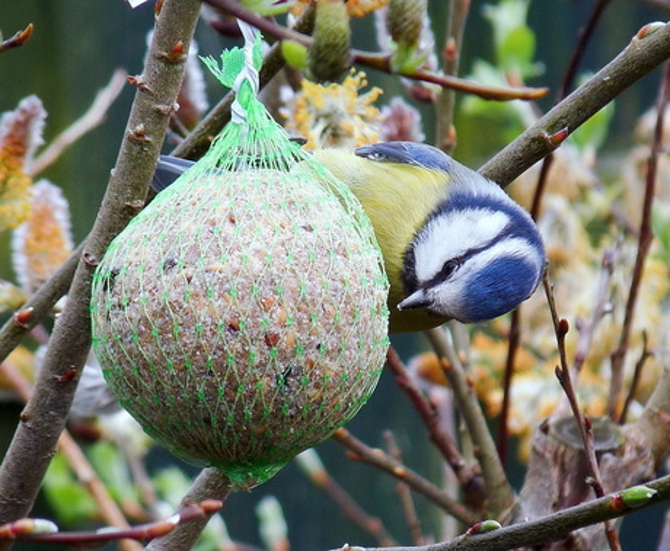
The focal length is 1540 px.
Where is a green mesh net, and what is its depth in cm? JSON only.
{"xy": [245, 299], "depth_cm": 31.0}
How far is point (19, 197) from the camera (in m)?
0.372
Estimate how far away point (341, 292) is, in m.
0.319
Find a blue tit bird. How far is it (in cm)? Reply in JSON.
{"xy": [434, 232], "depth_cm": 40.5}
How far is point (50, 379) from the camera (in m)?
0.340
